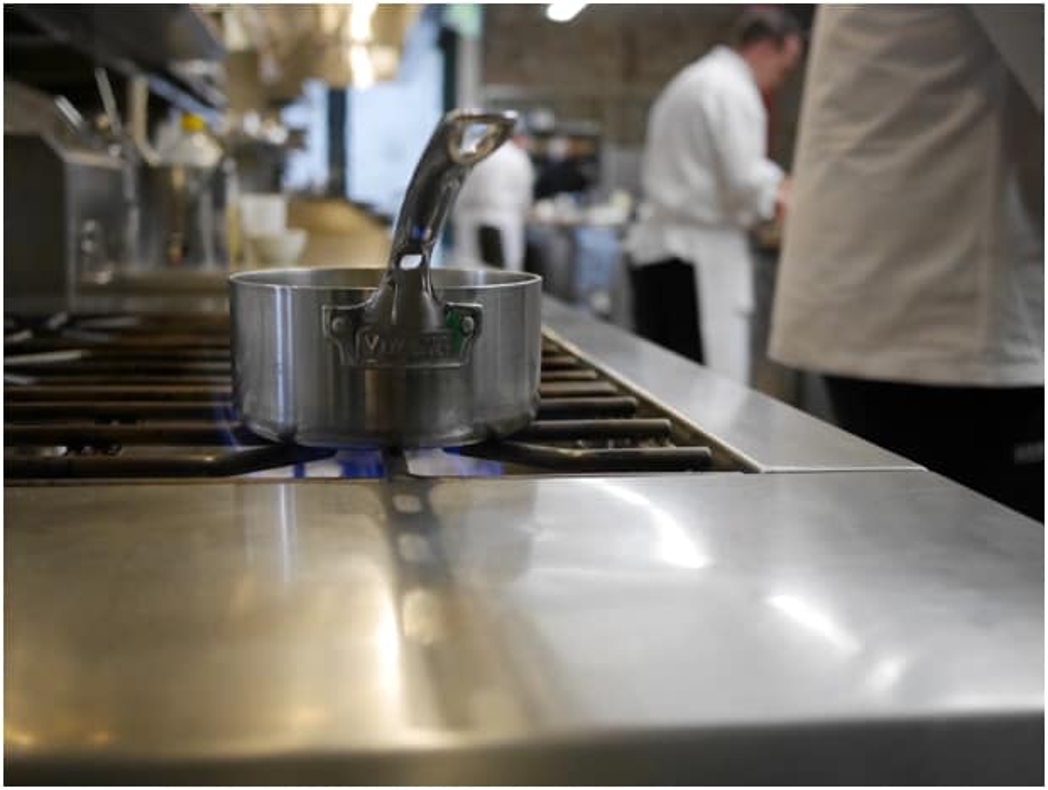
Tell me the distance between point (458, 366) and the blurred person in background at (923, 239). 1.34 meters or so.
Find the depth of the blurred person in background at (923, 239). The blurred person in background at (923, 239) sits about 3.03 meters away.
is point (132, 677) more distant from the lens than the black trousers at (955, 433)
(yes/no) No.
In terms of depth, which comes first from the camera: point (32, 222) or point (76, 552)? That would be point (76, 552).
